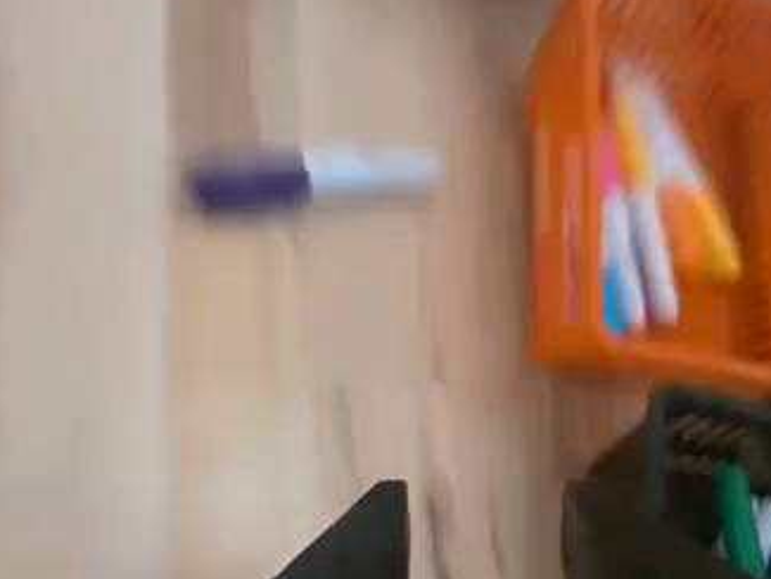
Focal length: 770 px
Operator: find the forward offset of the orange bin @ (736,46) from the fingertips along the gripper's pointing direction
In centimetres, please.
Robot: 22.5 cm.
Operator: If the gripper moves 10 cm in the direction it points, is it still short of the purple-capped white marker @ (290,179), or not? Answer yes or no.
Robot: Yes.
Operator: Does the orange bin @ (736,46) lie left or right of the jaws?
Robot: Right.
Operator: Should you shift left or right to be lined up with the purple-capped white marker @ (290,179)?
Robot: Left.
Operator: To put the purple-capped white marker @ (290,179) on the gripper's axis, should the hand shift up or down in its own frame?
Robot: Up.
